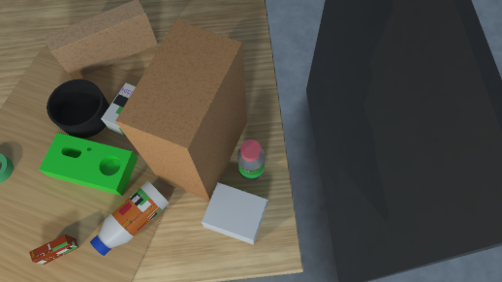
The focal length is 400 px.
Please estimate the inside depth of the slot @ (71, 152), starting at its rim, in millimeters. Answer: 26
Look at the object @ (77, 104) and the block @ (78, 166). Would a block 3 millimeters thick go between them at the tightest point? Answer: yep
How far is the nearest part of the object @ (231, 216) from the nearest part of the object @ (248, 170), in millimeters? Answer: 29
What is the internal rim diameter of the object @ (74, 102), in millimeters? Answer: 83
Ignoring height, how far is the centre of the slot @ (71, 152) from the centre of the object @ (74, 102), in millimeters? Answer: 82
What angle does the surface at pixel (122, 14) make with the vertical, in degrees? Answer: 90
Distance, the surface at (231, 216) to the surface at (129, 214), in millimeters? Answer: 149
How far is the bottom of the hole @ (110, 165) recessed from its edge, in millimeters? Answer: 14
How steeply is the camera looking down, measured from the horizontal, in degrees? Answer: 67
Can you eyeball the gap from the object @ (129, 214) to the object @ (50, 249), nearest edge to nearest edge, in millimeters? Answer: 27
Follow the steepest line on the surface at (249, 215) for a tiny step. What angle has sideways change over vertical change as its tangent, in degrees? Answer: 90
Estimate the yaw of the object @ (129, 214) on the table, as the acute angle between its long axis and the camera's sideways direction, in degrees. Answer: 46
